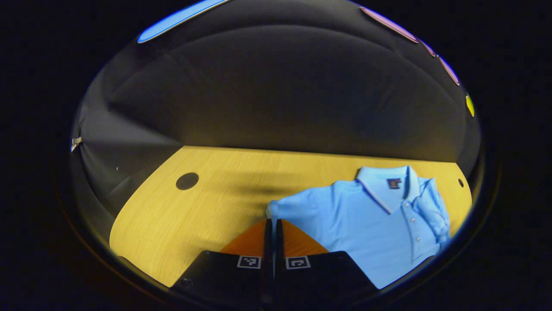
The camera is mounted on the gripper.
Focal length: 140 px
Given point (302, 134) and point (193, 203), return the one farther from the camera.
The more distant is point (302, 134).
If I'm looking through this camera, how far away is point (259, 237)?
It's roughly 0.099 metres from the lens.
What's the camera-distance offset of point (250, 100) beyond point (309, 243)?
The gap is 0.107 metres.
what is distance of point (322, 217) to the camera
0.172 metres.
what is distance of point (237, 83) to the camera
Close to 0.168 metres.
